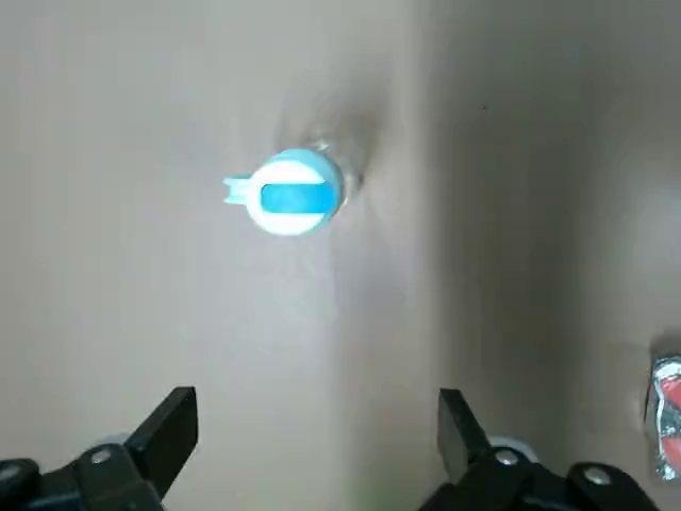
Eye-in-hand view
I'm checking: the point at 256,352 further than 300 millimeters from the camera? Yes.
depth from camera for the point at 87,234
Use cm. 52.7 centimeters.
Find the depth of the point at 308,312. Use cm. 52.9 centimeters.
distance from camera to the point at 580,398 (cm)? 52.9 centimeters.
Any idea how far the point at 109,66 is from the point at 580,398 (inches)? 27.7 inches.
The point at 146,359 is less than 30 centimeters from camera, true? No.
